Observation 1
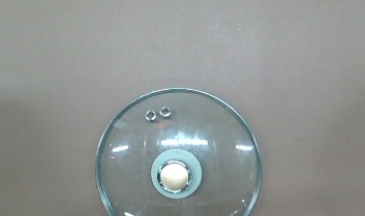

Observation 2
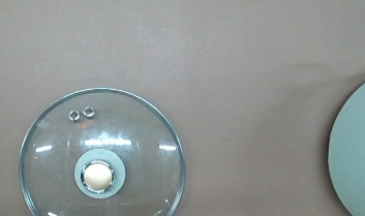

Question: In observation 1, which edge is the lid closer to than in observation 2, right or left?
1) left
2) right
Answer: 2

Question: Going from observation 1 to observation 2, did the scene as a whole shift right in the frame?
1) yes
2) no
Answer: 2

